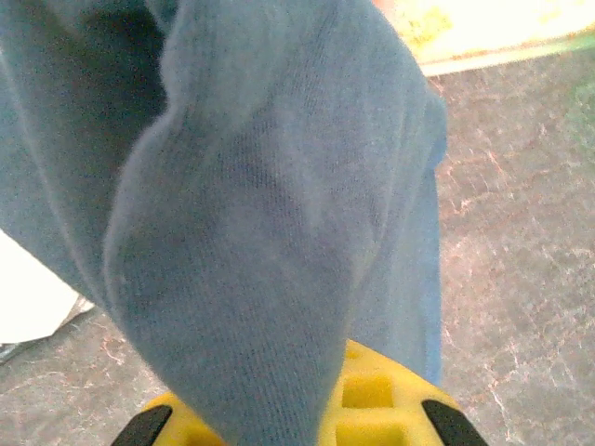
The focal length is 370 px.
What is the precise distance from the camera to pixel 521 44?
1.364ft

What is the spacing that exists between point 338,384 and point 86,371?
0.337 metres

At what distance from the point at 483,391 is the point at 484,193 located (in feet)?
0.610

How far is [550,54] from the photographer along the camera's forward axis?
410mm

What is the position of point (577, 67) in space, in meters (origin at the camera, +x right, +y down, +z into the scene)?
(0.318, -0.175, 0.405)

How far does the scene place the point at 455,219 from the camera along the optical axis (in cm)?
36.0

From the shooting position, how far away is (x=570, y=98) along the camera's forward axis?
0.394m

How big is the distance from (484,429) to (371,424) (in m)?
0.321

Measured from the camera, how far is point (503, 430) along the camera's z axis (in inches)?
12.13

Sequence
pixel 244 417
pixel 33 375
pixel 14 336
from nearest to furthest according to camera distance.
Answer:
1. pixel 244 417
2. pixel 14 336
3. pixel 33 375

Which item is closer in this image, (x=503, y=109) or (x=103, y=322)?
(x=103, y=322)

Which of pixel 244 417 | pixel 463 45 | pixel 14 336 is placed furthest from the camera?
pixel 463 45

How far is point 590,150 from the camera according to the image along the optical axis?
1.237 feet

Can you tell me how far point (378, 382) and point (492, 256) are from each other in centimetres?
32.5

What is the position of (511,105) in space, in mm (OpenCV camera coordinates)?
(237, -129, 393)

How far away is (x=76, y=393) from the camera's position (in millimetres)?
323

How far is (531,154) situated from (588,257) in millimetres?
114

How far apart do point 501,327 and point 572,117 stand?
9.52 inches

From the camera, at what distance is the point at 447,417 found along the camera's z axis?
6.3 centimetres

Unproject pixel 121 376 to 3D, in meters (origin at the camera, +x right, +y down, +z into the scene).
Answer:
(-0.154, 0.138, 0.326)

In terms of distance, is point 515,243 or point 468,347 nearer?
point 468,347

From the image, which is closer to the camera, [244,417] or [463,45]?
[244,417]

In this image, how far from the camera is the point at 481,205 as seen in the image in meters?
0.363
